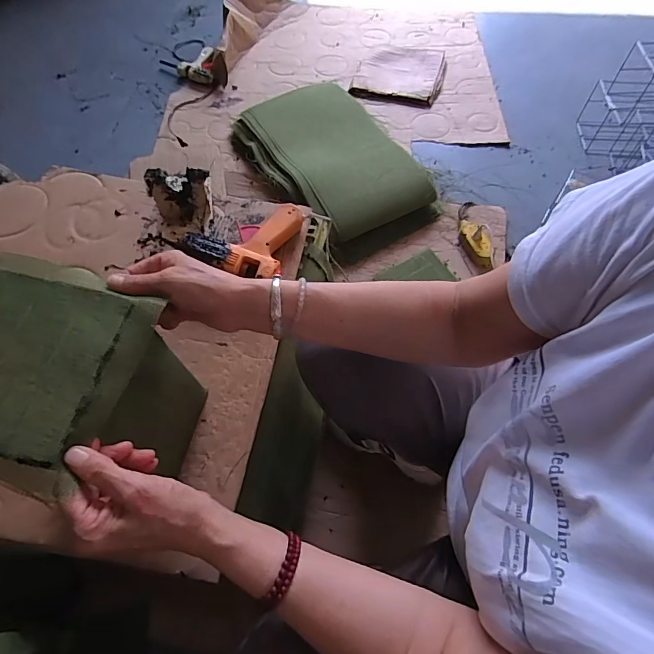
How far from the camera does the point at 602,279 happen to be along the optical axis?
260mm

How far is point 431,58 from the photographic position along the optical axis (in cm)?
141.4

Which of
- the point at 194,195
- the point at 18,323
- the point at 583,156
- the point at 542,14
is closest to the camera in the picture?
the point at 18,323

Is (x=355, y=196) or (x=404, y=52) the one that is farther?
(x=404, y=52)

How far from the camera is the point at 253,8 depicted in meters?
1.515

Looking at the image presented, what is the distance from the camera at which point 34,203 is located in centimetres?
72.4

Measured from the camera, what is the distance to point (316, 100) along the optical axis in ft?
4.067

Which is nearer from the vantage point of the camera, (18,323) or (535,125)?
(18,323)

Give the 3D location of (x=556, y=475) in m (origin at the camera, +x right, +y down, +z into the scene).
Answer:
(0.145, 0.094, 0.261)

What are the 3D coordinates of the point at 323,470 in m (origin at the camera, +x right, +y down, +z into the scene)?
(-0.006, 0.288, 0.835)

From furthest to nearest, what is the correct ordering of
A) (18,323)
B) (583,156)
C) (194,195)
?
(583,156) > (194,195) > (18,323)

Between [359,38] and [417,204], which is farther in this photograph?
[359,38]

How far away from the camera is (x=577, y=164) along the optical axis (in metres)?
1.187

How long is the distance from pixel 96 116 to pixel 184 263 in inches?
53.22

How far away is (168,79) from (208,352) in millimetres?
1269

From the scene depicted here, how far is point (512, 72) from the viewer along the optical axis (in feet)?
4.643

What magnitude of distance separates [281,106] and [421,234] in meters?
0.572

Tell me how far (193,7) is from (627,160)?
167.6 centimetres

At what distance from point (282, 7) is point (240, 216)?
133.8 centimetres

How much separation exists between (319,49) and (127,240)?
3.939ft

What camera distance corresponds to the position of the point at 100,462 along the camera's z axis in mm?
302

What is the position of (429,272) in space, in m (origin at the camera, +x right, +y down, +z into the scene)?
(0.258, -0.137, 1.038)

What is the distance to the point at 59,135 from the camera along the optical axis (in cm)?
132.9
